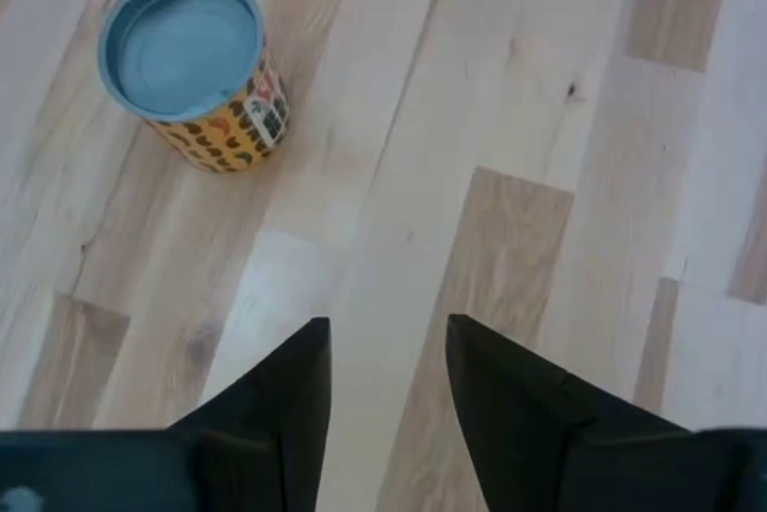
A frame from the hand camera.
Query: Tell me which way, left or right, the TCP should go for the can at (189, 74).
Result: left
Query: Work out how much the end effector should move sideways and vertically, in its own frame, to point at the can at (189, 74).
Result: 2.8 in to the left and 2.3 in up
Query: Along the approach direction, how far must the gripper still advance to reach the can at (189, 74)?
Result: 3.9 in
